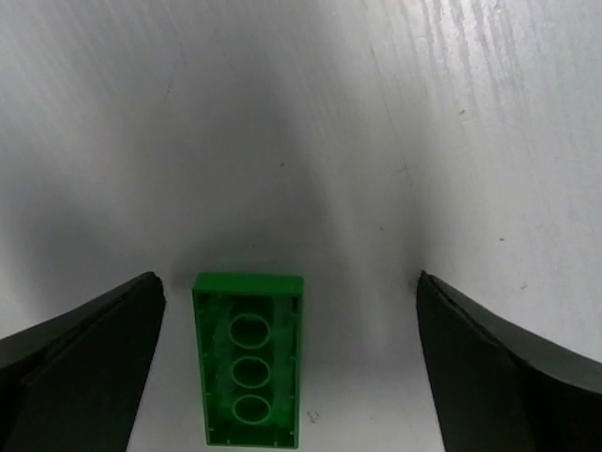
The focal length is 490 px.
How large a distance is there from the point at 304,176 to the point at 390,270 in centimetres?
4.0

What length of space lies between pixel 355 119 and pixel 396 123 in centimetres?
1.1

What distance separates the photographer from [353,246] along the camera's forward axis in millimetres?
146

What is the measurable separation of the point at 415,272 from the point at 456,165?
0.035 meters

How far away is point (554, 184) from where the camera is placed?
0.443ft

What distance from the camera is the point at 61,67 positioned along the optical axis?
0.127 metres

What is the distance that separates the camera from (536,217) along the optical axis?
0.140 m

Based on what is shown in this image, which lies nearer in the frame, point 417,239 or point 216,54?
point 216,54

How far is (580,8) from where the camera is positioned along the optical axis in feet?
0.379

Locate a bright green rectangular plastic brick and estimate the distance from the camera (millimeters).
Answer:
(248,360), 155 millimeters

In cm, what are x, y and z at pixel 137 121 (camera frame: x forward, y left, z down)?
(13.3, 4.4, -2.8)

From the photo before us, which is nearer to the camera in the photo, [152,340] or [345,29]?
[345,29]

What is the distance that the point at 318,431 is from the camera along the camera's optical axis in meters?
0.181

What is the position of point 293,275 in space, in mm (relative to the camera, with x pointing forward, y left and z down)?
(151, 2, 15)

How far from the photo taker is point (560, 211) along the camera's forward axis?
5.45 inches

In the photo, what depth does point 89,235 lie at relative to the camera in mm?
149

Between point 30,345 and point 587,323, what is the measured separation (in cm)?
15.8

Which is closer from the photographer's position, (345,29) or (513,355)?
(513,355)
